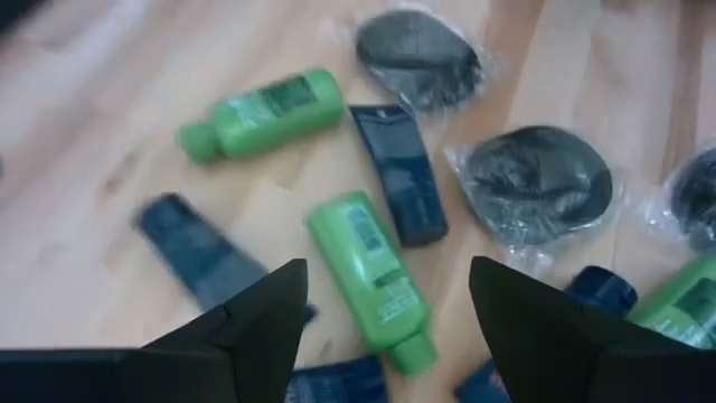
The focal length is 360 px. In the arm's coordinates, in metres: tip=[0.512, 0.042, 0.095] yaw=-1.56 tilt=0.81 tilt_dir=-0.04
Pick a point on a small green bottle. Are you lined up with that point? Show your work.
Small green bottle: at (675, 312)
Where the gripper would land if lowered straight down: (375, 311)
Error right in the image: about 0.157 m
Error up in the image: about 0.000 m
Image right, in the arm's axes = (cos(yaw), sin(yaw)) = (cos(-1.56), sin(-1.56)) = (0.011, -1.000)
Image up, in the arm's axes = (-sin(yaw), cos(yaw)) = (1.000, 0.011)
Move = error right * image right + error up * image up = 0.157 * (0.011, -1.000) + 0.000 * (1.000, 0.011) = (0.002, -0.157) m
Goal = tip + move = (0.512, 0.042) + (0.002, -0.157) = (0.514, -0.115) m
Length of the move = sqrt(0.002^2 + (-0.157)^2) = 0.157 m
Lined up (within 0.02 m)? 0.157 >= 0.02, so no
